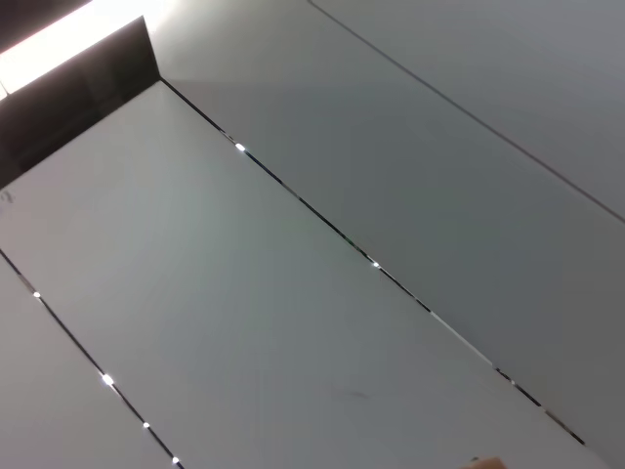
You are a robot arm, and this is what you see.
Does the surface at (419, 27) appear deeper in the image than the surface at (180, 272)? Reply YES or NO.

NO

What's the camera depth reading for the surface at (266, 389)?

32.9 in

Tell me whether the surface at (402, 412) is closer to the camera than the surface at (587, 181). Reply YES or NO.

NO

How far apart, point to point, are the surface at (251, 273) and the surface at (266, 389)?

7.1 in

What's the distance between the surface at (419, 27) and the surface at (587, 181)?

7.9 in

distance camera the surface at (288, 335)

34.3 in

